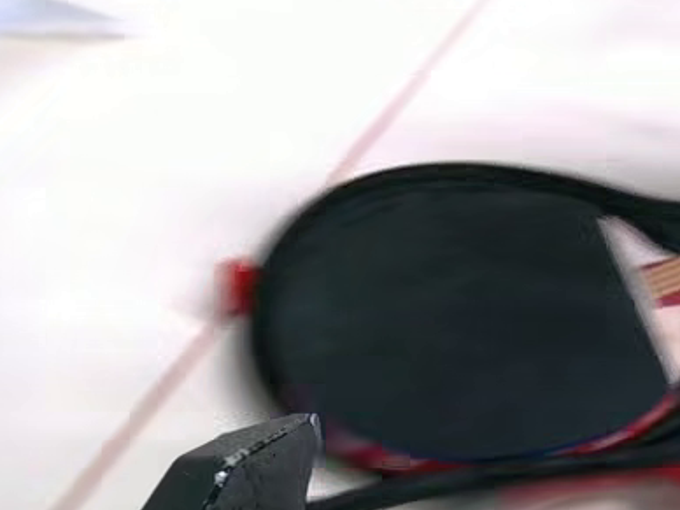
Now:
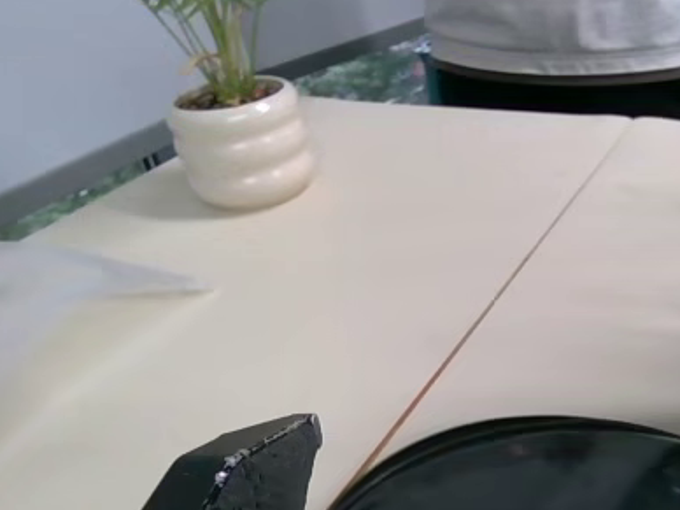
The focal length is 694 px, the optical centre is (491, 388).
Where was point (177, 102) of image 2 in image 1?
out of view
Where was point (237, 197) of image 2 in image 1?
out of view
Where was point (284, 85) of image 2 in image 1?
out of view
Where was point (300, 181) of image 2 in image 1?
out of view
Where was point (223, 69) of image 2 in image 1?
out of view
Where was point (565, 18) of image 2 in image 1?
out of view
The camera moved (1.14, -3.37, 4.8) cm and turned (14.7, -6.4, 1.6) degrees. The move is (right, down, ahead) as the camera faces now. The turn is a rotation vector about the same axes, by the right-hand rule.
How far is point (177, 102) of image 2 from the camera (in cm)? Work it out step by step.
In image 1: out of view, so can't triangulate
Depth by eye ≈ 50.4 cm
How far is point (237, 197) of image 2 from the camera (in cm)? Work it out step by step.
In image 1: out of view, so can't triangulate
Depth by eye ≈ 51.0 cm
